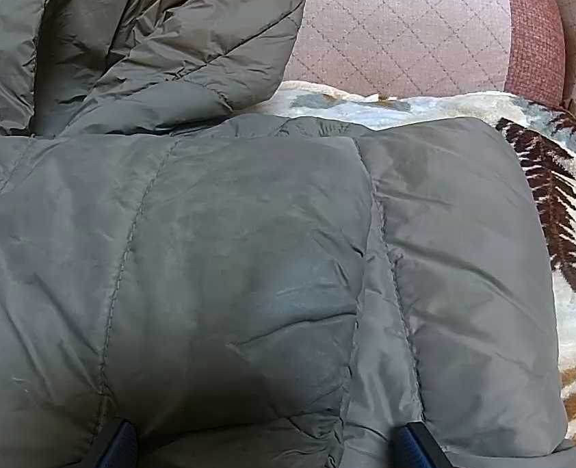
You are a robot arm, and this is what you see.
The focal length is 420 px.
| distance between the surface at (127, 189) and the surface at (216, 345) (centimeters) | 6.5 |
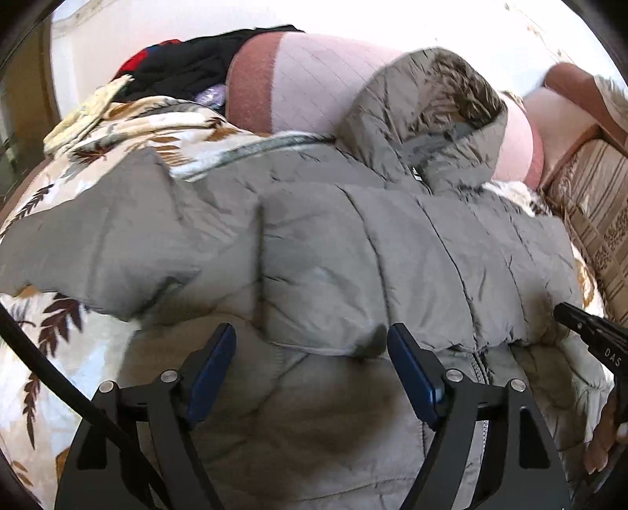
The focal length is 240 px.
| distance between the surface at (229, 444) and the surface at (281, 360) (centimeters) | 5.6 |
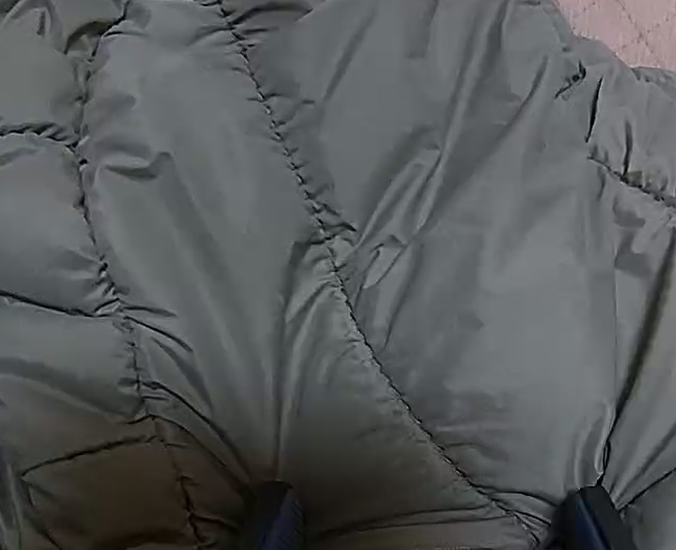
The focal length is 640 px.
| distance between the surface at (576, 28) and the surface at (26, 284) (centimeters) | 36.8 |
